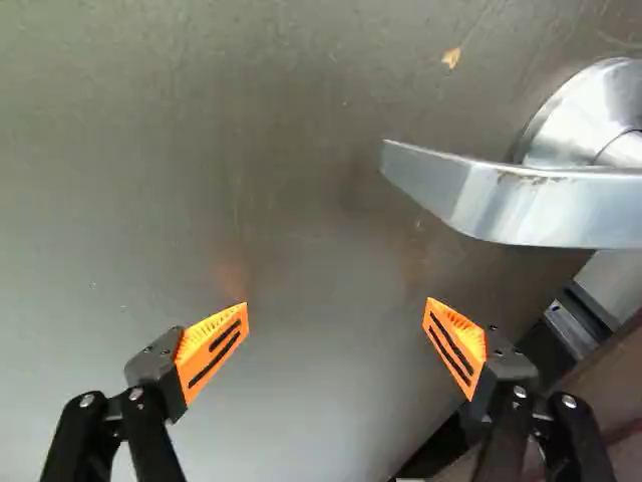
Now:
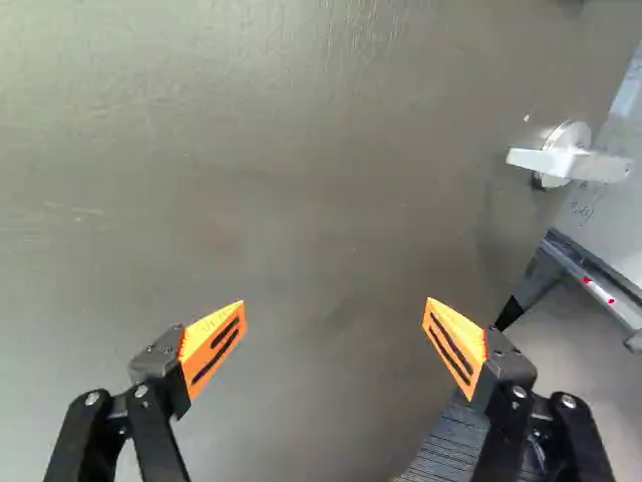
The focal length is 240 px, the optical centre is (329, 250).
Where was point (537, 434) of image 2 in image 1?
on the gripper
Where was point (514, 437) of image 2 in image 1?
on the gripper
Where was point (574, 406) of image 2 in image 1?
on the gripper
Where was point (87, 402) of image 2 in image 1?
on the gripper
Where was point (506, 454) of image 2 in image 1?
on the gripper
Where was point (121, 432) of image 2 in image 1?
on the gripper
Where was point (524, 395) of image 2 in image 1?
on the gripper
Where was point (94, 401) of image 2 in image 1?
on the gripper
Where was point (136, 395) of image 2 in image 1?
on the gripper
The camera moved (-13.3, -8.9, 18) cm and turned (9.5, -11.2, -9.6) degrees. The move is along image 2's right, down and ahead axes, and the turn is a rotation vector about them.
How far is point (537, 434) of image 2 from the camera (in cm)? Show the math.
Match in image 1: it moves with the camera, so can't triangulate
Estimated depth ≈ 10.3 cm
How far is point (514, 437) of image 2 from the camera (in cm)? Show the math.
Match in image 1: it moves with the camera, so can't triangulate
Estimated depth ≈ 8.6 cm
